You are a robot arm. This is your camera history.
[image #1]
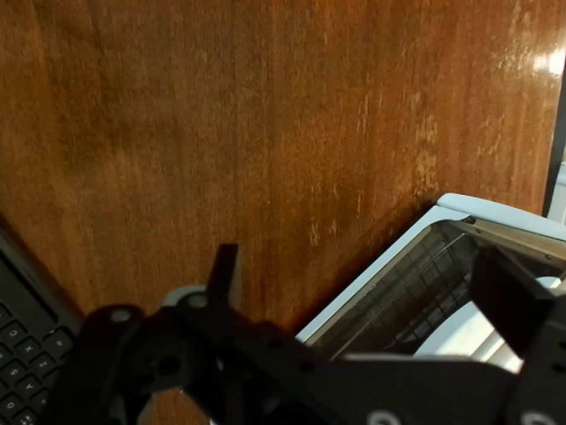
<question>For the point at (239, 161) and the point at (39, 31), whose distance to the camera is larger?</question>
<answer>the point at (239, 161)</answer>
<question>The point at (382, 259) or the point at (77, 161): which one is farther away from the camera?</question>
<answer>the point at (382, 259)</answer>
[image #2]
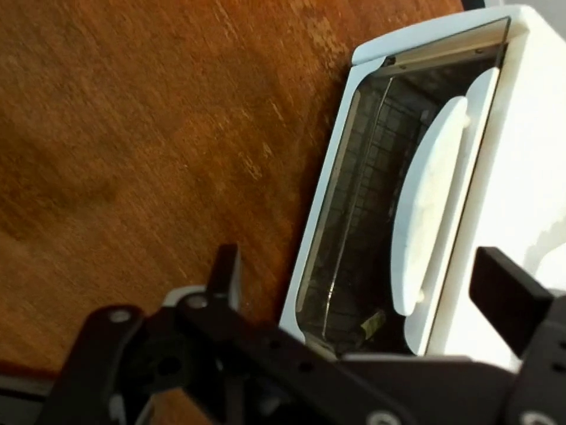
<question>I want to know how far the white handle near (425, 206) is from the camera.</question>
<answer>approx. 267 mm</answer>
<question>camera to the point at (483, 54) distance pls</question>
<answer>approx. 347 mm</answer>
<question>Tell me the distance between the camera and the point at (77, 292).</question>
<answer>approx. 350 mm</answer>
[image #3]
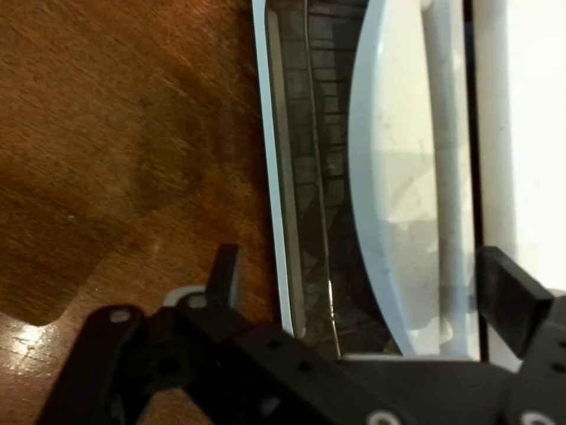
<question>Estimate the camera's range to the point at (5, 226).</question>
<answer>approx. 252 mm</answer>
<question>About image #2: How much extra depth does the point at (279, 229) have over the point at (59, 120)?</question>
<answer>approx. 119 mm</answer>
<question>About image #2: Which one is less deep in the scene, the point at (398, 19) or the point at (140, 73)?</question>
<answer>the point at (140, 73)</answer>
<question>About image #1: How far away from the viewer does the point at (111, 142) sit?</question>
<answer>approx. 360 mm</answer>
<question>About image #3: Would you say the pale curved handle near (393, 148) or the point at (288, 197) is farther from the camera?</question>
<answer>the point at (288, 197)</answer>
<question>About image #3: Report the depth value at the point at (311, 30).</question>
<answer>approx. 306 mm</answer>
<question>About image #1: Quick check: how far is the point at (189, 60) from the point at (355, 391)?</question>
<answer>approx. 348 mm</answer>
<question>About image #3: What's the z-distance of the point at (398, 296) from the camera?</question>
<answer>approx. 138 mm</answer>
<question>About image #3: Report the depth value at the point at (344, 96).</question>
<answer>approx. 329 mm</answer>
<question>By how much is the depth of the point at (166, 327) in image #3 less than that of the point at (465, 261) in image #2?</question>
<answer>168 mm</answer>
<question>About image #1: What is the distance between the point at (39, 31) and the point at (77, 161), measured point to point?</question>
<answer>approx. 99 mm</answer>
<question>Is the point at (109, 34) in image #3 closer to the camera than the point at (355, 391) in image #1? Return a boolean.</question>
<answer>false</answer>
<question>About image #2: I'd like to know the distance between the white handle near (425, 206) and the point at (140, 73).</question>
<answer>approx. 252 mm</answer>
